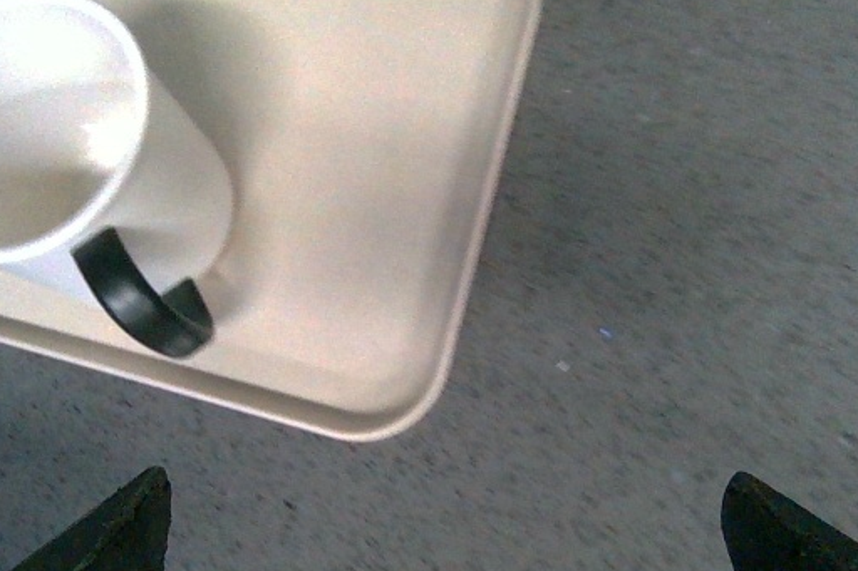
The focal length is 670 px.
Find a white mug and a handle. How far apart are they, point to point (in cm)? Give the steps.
White mug: at (114, 215), depth ≈ 19.1 cm
Handle: at (170, 324), depth ≈ 18.8 cm
Difference in the image plane ≈ 3.6 cm
Depth difference = 19.1 - 18.8 = 0.3 cm
Straight-line distance = √(difference in the image plane² + depth difference²) = √(3.6² + 0.3²) = 3.6 cm
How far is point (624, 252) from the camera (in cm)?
23.1
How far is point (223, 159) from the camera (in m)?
0.256
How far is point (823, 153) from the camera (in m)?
0.227
